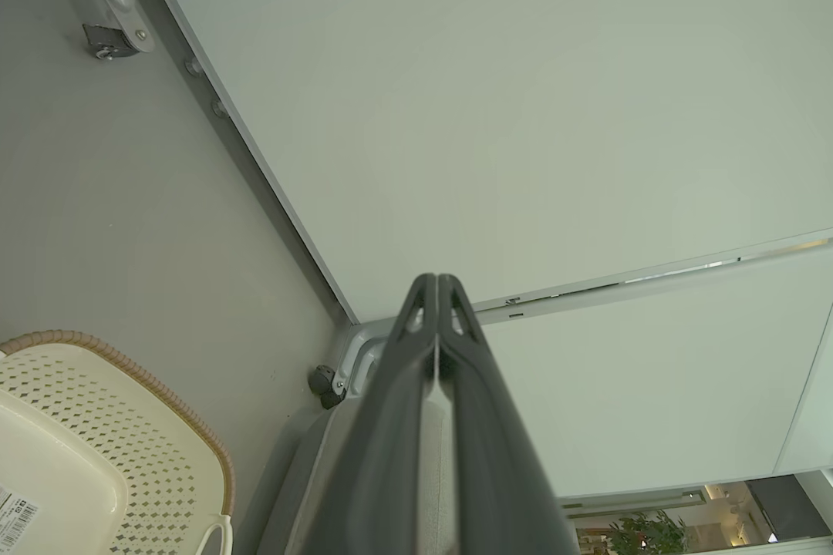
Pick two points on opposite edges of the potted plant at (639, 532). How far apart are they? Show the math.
Actual size ≈ 78.3 cm
Endpoints: (609, 532), (684, 532)
Size in the image = 684 - 609 = 75 px
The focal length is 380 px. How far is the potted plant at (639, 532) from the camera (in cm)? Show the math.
Distance = focal length * actual size / size in the image = 380 * 78.3 / 75 = 396.7 cm
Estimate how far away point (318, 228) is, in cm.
85.0
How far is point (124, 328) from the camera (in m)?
0.51
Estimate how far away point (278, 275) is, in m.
0.85
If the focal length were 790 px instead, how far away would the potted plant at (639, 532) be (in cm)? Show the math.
Distance = focal length * actual size / size in the image = 790 * 78.3 / 75 = 824.8 cm
